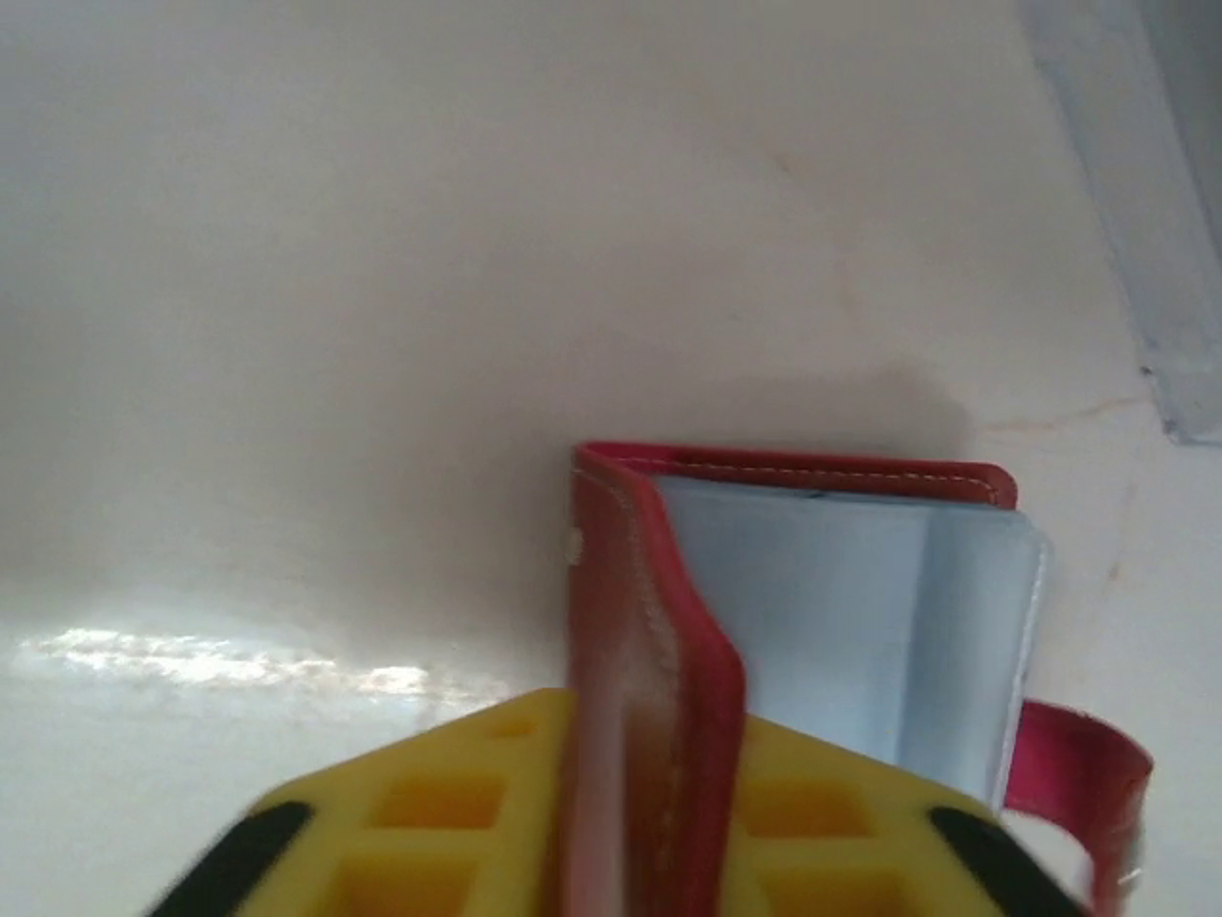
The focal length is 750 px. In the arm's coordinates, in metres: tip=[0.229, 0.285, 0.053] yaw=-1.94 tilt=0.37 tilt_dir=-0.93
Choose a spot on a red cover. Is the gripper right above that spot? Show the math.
Red cover: at (663, 807)
Where the gripper would land: (585, 648)
Error right in the picture ≈ -0.001 m
Error up in the picture ≈ 0.006 m (measured parallel to the ground, though from here the point appears below the landing spot)
Picture right, in the arm's axes = (cos(yaw), sin(yaw)) = (cos(-1.94), sin(-1.94)) = (-0.361, -0.933)
Picture up, in the arm's axes = (-sin(yaw), cos(yaw)) = (0.933, -0.361)
Move = error right × picture right + error up × picture up = -0.001 × (-0.361, -0.933) + 0.006 × (0.933, -0.361) = (0.006, -0.001) m
New position = tip + move = (0.229, 0.285) + (0.006, -0.001) = (0.235, 0.284) m
Length of the move = √(0.006² + (-0.001)²) = 0.006 m
Lined up (within 0.02 m)? 0.006 < 0.02, so yes
